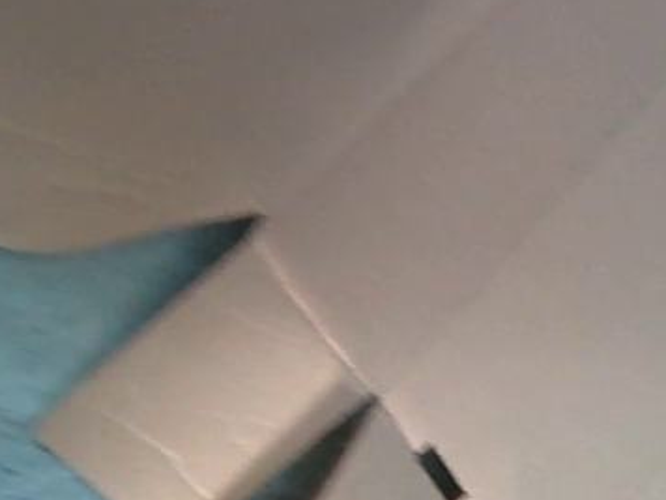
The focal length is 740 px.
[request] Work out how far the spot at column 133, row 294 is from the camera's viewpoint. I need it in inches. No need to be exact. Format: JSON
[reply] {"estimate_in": 5}
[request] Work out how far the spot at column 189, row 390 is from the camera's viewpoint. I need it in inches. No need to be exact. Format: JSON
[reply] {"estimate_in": 5}
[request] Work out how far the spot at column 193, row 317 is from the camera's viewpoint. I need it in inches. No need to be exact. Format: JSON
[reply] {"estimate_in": 5}
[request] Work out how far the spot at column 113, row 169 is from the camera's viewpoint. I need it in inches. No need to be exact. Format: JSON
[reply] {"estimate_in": 4}
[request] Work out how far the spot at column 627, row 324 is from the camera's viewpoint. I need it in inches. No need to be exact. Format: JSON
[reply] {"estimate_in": 8}
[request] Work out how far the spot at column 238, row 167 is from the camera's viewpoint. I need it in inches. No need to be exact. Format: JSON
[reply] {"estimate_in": 5}
